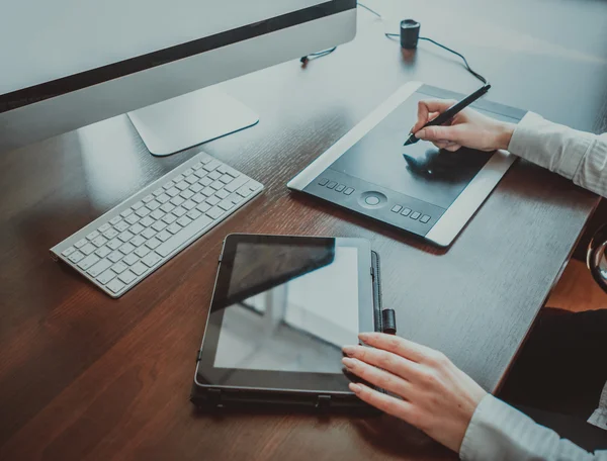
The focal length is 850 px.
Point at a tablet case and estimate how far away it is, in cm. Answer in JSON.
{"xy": [289, 398], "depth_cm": 90.8}
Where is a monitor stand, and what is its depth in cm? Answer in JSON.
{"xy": [190, 120], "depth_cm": 125.3}
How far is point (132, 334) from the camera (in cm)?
98.4
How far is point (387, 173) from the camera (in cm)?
114.1
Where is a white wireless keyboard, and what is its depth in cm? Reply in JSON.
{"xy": [156, 223], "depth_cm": 108.2}
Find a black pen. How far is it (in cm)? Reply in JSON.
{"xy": [450, 112], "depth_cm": 118.4}
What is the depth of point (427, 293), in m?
1.00
